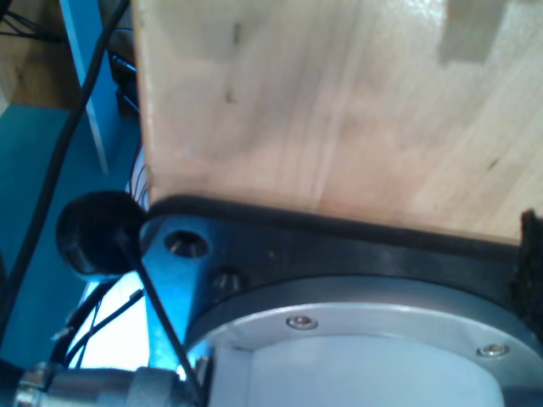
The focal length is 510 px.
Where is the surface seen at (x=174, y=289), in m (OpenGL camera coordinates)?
(-0.028, -0.025, -0.154)

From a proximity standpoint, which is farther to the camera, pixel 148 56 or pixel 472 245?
pixel 472 245

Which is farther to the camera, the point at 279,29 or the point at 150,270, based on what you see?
the point at 150,270

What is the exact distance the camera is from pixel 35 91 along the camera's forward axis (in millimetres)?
1136

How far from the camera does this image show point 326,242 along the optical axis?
13.3 cm

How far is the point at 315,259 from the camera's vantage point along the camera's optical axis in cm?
13.7

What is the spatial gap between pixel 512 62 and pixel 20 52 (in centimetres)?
114.5

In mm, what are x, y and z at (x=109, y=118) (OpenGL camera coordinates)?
(-321, 178, -1045)

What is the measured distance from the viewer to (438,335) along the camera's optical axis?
14.1 cm

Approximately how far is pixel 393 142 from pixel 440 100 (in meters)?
0.014

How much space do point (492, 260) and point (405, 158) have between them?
40 millimetres

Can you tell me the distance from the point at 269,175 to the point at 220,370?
6.0cm

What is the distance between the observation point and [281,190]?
128mm

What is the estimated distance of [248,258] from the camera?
5.53 inches

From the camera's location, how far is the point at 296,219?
0.133 meters

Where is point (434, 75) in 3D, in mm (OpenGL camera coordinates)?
(32, 26, -101)

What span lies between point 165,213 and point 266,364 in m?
0.050

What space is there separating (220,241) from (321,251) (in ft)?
0.088

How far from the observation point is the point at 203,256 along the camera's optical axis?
141 mm

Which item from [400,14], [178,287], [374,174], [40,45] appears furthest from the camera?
[40,45]

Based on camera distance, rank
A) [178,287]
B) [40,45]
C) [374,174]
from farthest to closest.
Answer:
[40,45] > [178,287] > [374,174]

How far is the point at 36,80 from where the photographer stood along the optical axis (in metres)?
1.112
